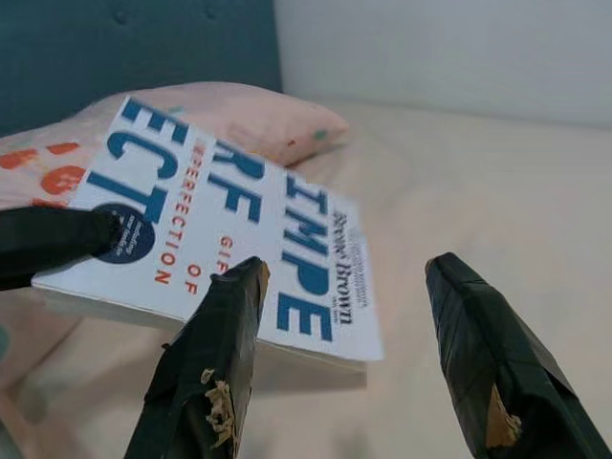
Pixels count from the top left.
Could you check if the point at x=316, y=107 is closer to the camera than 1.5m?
Yes.
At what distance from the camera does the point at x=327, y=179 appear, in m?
About 0.624m from the camera.
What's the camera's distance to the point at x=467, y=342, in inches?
Depth: 3.1in.
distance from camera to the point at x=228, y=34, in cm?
Estimated at 89.5cm.
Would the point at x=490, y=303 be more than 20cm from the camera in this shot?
No.
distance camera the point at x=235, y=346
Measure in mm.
Depth: 72mm.
